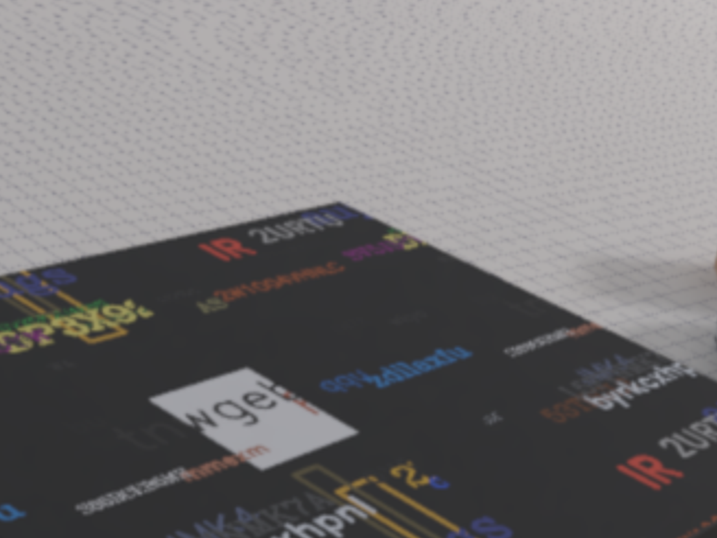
**Question:** Which sits closer to the camera, the point at x=328, y=403 or the point at x=239, y=189, in this frame? Answer in a sentence.
**Answer:** Comparing the point at x=328, y=403 and the point at x=239, y=189, the smaller distance from the camera belongs to the point at x=328, y=403.

**Question:** So how far away from us is the point at x=193, y=213 in this picture (centimeters)? Answer in a sentence.
**Answer:** The picture puts the point at x=193, y=213 at a depth of 71.4 centimetres.

**Question:** the depth at the box located at x=250, y=486 (centimeters)? Answer in a sentence.
**Answer:** The box located at x=250, y=486 is at a depth of 41.1 centimetres.

**Question:** In terms of depth, which comes first from the camera: the point at x=600, y=423 or the point at x=519, y=300? Answer in a sentence.
**Answer:** In the comparison between the point at x=600, y=423 and the point at x=519, y=300, the closer to the camera is the point at x=600, y=423.

**Question:** distance from camera to the point at x=331, y=22 (centimeters)? Answer in a sentence.
**Answer:** Measured from the camera, the point at x=331, y=22 is 108.2 centimetres away.

**Question:** Say whether the point at x=189, y=285 is located less than 100 centimetres from the camera that shot this.
**Answer:** Yes.

**Question:** Give an estimate of the distance between the point at x=331, y=22 and the box located at x=250, y=486. Report lengths in centimeters. Answer in a sentence.
**Answer:** The actual distance between the point at x=331, y=22 and the box located at x=250, y=486 is close to 70.6 centimetres.

